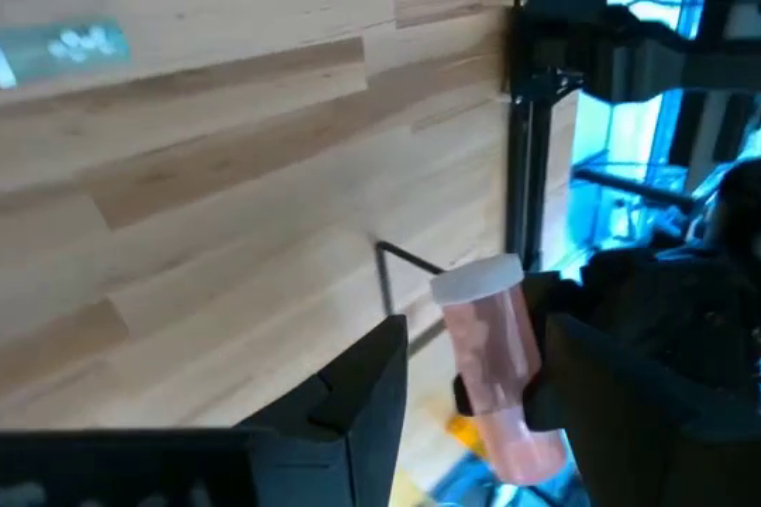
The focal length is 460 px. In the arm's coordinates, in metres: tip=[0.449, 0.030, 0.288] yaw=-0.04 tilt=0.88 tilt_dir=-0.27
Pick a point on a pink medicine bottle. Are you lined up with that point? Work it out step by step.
Pink medicine bottle: pixel (496, 368)
Going straight down, the gripper lands at: (92, 123)
Error right in the picture ≈ 0.018 m
Error up in the picture ≈ -0.029 m
Picture right, in the arm's axes = (cos(yaw), sin(yaw)) = (cos(-0.04), sin(-0.04)) = (0.999, -0.040)
Picture up, in the arm's axes = (-sin(yaw), cos(yaw)) = (0.040, 0.999)
Move = error right × picture right + error up × picture up = 0.018 × (0.999, -0.040) + (-0.029) × (0.040, 0.999) = (0.017, -0.030) m
New position = tip + move = (0.449, 0.030) + (0.017, -0.030) = (0.466, 0.000) m
Length of the move = √(0.017² + (-0.030)²) = 0.034 m
Lined up (within 0.02 m)? 0.034 ≥ 0.02, so no
